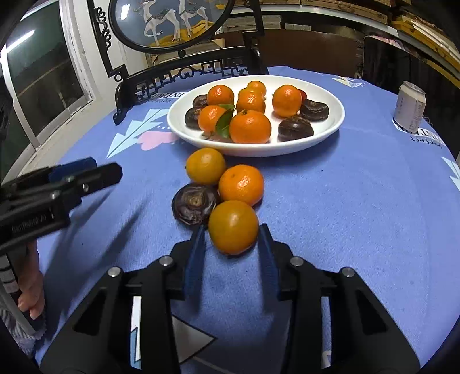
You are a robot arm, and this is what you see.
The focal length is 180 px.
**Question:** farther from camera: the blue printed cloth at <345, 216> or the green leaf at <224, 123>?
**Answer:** The green leaf, I'd say.

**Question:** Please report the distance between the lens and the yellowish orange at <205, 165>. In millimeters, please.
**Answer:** It's roughly 151 millimeters from the lens.

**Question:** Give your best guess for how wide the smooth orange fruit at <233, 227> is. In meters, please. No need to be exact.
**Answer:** Roughly 0.03 meters.

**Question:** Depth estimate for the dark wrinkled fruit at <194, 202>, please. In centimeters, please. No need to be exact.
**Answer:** Roughly 14 centimeters.

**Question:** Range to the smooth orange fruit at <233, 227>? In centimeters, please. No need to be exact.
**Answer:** I'd say 11 centimeters.

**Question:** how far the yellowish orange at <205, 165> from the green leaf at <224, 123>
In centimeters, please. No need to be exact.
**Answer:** Looks like 6 centimeters.

